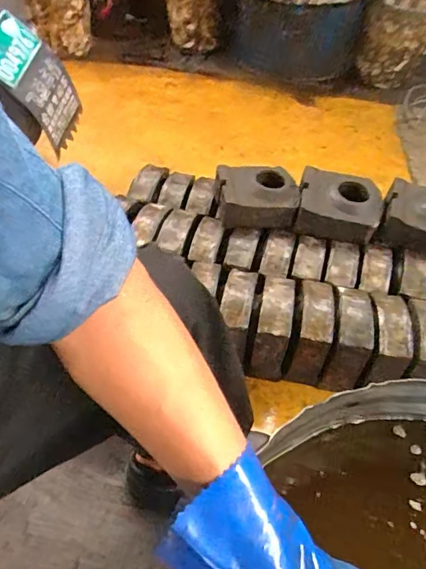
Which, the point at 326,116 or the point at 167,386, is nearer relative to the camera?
the point at 167,386

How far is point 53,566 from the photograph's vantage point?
2.281 feet

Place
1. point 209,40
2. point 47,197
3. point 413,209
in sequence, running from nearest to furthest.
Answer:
1. point 47,197
2. point 413,209
3. point 209,40

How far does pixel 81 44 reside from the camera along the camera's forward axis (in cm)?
229.8

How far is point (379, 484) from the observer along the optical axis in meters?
0.51

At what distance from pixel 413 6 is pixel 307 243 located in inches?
67.35

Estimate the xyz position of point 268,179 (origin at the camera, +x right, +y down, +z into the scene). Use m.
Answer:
(0.134, -0.252, 1.080)

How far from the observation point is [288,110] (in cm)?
183.4

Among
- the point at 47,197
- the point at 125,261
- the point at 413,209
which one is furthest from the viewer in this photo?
the point at 413,209

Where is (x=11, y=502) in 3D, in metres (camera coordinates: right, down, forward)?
(-0.350, 0.379, 0.758)

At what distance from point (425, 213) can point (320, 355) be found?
16.84 inches

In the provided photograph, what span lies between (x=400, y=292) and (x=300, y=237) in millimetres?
253

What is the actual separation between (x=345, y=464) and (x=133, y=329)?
1.165 ft

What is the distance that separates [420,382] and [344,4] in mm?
1901

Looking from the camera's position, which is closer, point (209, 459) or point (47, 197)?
point (47, 197)

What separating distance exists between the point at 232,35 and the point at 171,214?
5.131 feet

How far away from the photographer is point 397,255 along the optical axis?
1.01 meters

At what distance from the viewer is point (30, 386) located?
1.280 ft

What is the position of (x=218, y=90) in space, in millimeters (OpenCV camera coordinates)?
(23, -872, 2025)

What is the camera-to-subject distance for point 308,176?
1093 millimetres

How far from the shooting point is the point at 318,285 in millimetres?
951

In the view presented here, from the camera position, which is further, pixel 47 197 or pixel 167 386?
pixel 167 386

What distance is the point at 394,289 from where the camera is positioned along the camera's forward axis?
97.0 centimetres
